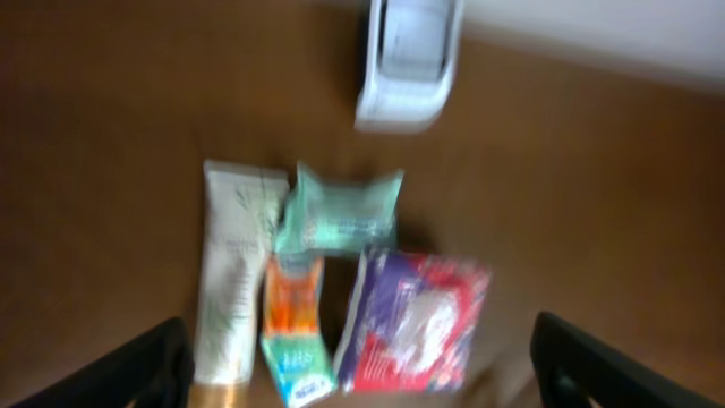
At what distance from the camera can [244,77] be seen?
1.230 ft

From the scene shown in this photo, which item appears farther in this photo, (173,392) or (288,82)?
(288,82)

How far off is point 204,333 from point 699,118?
74.3 centimetres

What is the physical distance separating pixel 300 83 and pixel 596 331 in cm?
48.6

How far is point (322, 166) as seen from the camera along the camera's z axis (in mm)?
392

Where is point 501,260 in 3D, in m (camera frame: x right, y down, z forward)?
(0.168, 0.067, 0.447)

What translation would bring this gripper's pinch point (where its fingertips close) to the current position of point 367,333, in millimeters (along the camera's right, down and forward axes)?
(5, 82, 236)

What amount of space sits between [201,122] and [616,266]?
549mm

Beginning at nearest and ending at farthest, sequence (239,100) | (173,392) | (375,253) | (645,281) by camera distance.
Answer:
(173,392) < (375,253) < (239,100) < (645,281)

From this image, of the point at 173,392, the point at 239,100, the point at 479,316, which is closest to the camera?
the point at 173,392

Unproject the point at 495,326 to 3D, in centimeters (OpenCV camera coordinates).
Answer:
(15.8, 14.6, 43.9)

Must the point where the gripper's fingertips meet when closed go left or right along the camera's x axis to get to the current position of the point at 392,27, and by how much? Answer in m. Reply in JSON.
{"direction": "right", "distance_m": 0.028}

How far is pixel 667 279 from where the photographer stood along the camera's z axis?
523 mm

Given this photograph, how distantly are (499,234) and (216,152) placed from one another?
0.333m

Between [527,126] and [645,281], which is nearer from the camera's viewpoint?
[527,126]

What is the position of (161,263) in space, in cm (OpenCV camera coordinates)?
(-19.0, 5.5, 34.4)

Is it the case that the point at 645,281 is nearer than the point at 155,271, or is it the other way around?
the point at 155,271

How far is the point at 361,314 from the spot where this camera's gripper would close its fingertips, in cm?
25.0

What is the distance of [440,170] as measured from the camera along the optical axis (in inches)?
16.97

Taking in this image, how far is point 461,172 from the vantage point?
43.9 centimetres

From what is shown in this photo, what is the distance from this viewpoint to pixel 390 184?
0.379m

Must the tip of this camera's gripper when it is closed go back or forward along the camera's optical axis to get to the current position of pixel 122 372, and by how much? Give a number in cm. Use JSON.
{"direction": "back", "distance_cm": 2.7}

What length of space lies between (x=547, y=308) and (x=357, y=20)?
41.8 cm

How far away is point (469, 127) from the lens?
0.445 meters

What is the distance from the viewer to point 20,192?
0.316 m

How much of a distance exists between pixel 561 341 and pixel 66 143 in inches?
16.02

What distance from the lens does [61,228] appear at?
32.3cm
